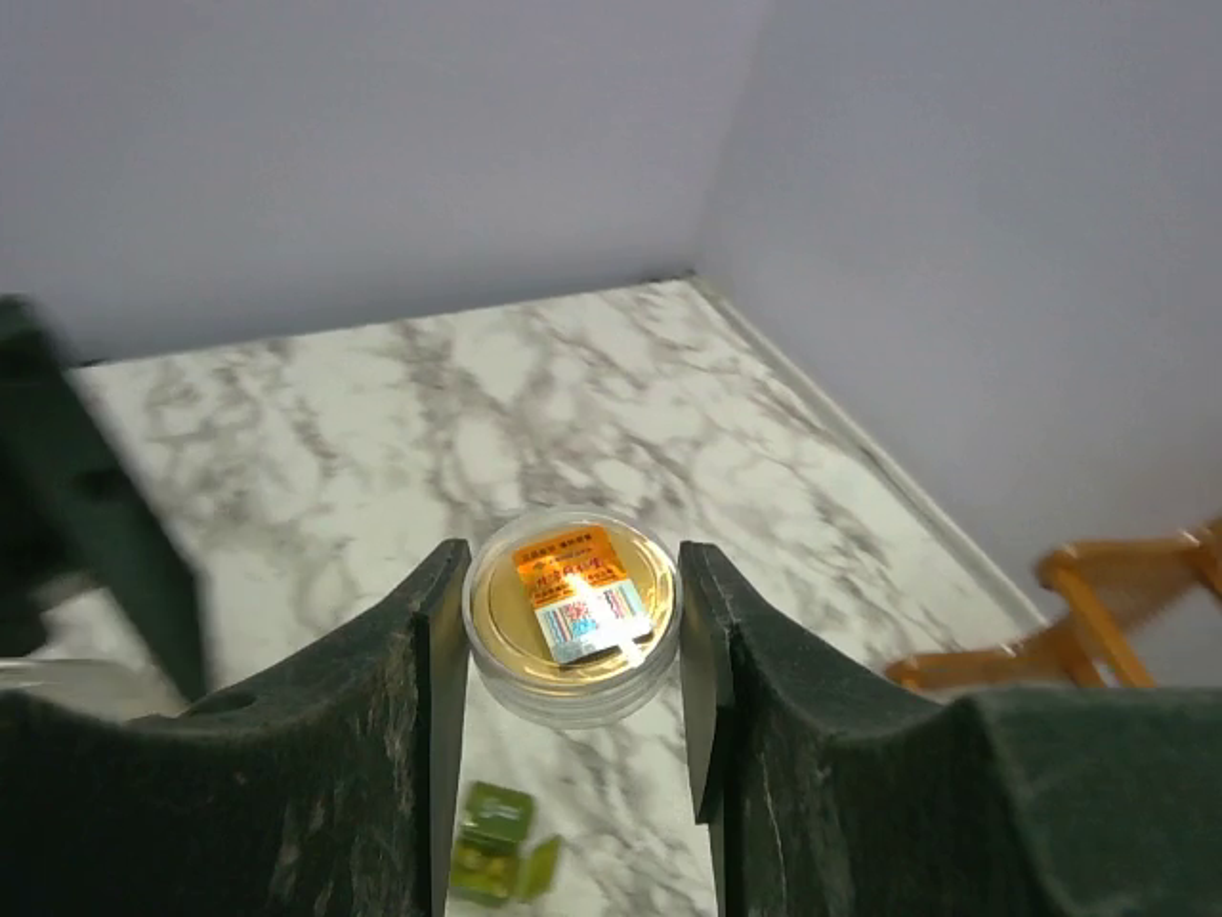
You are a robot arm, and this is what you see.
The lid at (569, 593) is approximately 3.7 cm in width.
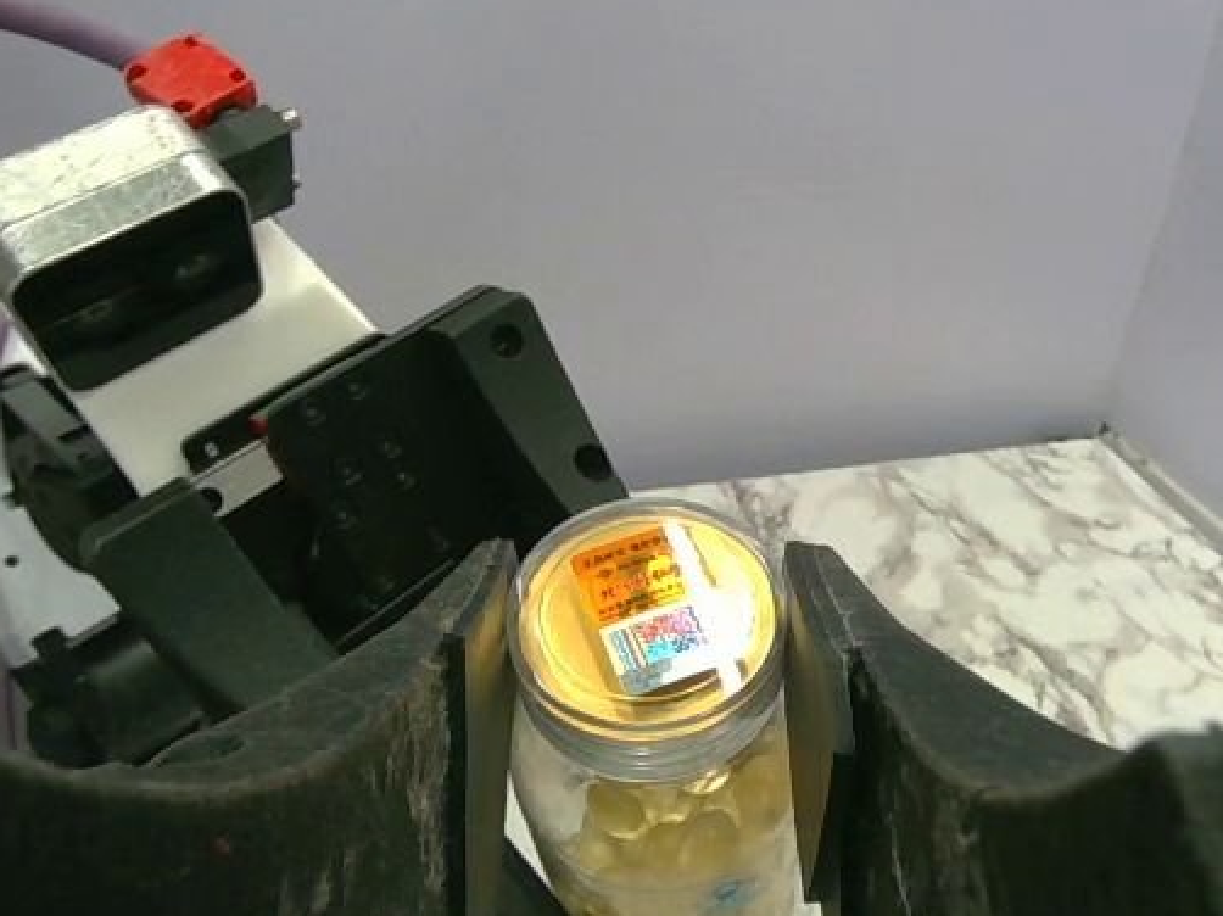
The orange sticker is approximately 1.4 cm in width.
